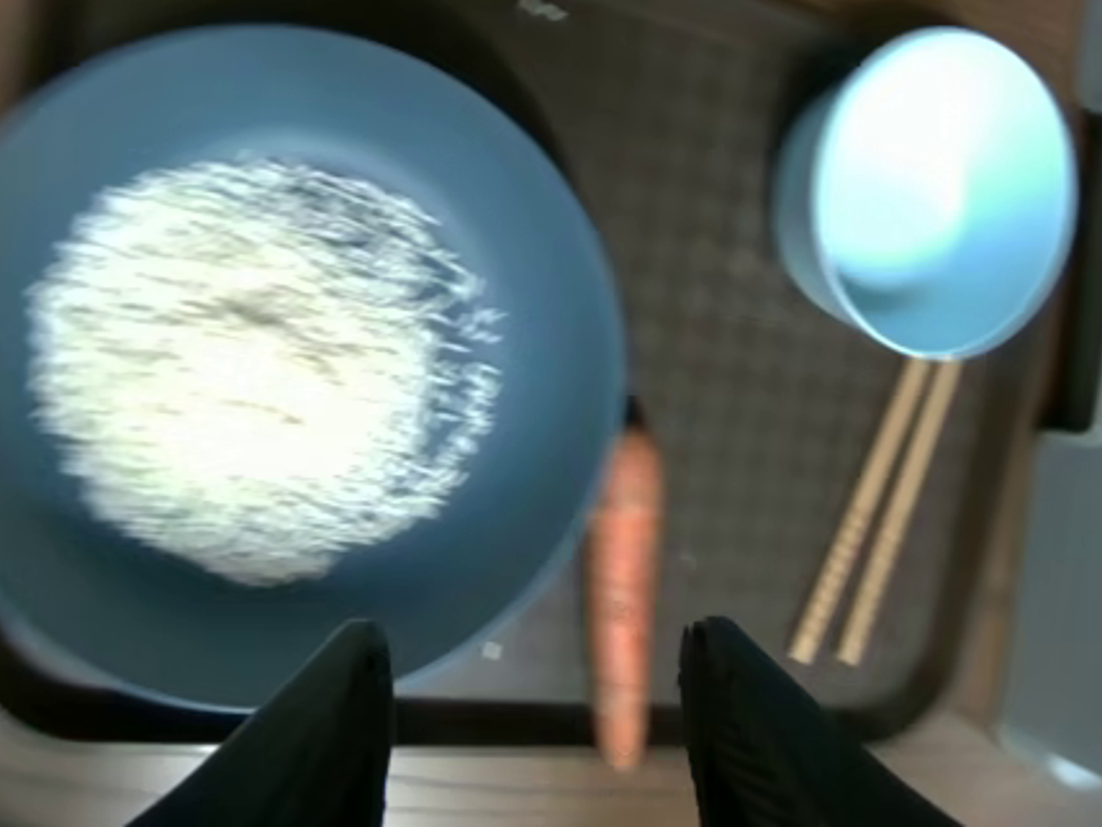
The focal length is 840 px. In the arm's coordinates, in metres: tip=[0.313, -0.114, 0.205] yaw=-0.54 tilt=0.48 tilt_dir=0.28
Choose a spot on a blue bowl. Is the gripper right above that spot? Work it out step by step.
Blue bowl: at (214, 93)
Where the gripper would land: (336, 395)
Gap right in the picture: about -0.036 m
Gap up in the picture: about 0.097 m
Picture right, in the arm's axes = (cos(yaw), sin(yaw)) = (cos(-0.54), sin(-0.54)) = (0.858, -0.514)
Picture up, in the arm's axes = (-sin(yaw), cos(yaw)) = (0.514, 0.858)
Move = gap right * picture right + gap up * picture up = -0.036 * (0.858, -0.514) + 0.097 * (0.514, 0.858) = (0.019, 0.102) m
Target = tip + move = (0.313, -0.114) + (0.019, 0.102) = (0.332, -0.012) m
Distance to move = sqrt(0.019^2 + 0.102^2) = 0.104 m
Lined up (within 0.02 m)? 0.104 >= 0.02, so no
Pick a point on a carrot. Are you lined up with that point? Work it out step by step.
Carrot: at (625, 527)
Where the gripper would land: (336, 395)
Gap right in the picture: about 0.101 m
Gap up in the picture: about -0.050 m
Picture right, in the arm's axes = (cos(yaw), sin(yaw)) = (cos(-0.54), sin(-0.54)) = (0.858, -0.514)
Picture up, in the arm's axes = (-sin(yaw), cos(yaw)) = (0.514, 0.858)
Move = gap right * picture right + gap up * picture up = 0.101 * (0.858, -0.514) + (-0.050) * (0.514, 0.858) = (0.061, -0.095) m
Target = tip + move = (0.313, -0.114) + (0.061, -0.095) = (0.374, -0.209) m
Distance to move = sqrt(0.061^2 + (-0.095)^2) = 0.113 m
Lined up (within 0.02 m)? 0.113 >= 0.02, so no
